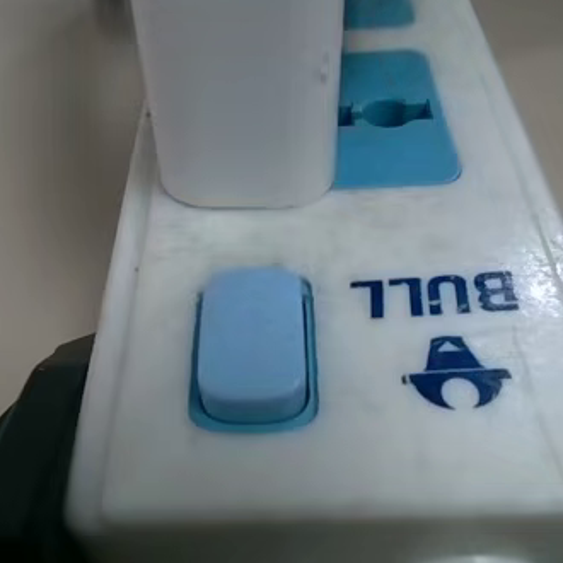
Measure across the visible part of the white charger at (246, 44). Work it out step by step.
Real size ≈ 2.2 cm
Edges: (139, 44), (342, 44)
Size in pixels = 342 - 139 = 203 px
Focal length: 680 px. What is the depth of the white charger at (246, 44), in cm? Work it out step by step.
Depth = focal length · real size / size in pixels = 680 · 2.2 / 203 = 7.4 cm
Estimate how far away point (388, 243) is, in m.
0.08
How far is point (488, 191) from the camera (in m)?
0.09
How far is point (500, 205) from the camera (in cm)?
8.4
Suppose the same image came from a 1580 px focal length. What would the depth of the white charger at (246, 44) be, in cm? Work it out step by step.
Depth = focal length · real size / size in pixels = 1580 · 2.2 / 203 = 17.1 cm
